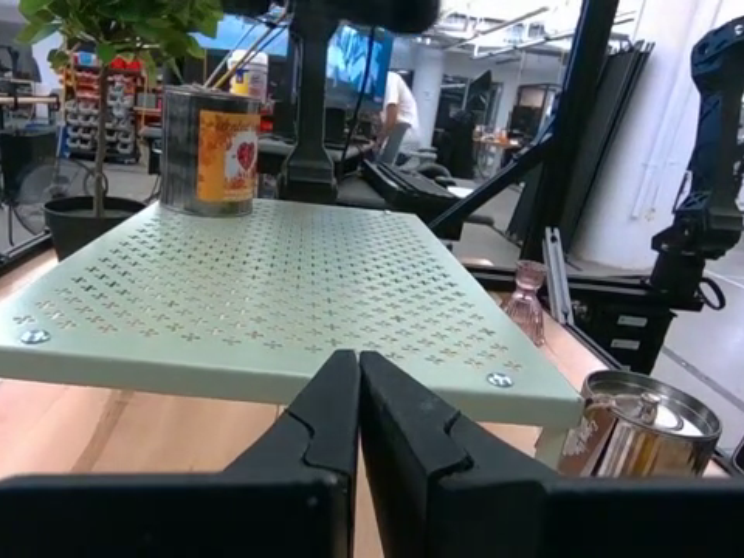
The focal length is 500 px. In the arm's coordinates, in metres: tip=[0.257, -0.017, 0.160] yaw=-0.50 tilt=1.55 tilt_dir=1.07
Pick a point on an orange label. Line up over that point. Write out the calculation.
Orange label: pixel (210, 148)
Going straight down, the gripper lands at: (338, 509)
Error right in the image: about -0.092 m
Error up in the image: about 0.293 m
Image right, in the arm's axes = (cos(yaw), sin(yaw)) = (cos(-0.50), sin(-0.50)) = (0.878, -0.479)
Image up, in the arm's axes = (-sin(yaw), cos(yaw)) = (0.479, 0.878)
Move = error right * image right + error up * image up = -0.092 * (0.878, -0.479) + 0.293 * (0.479, 0.878) = (0.060, 0.301) m
Goal = tip + move = (0.257, -0.017) + (0.060, 0.301) = (0.317, 0.284) m
Length of the move = sqrt(0.060^2 + 0.301^2) = 0.307 m
Already lined up (within 0.02 m)? 0.307 >= 0.02, so no
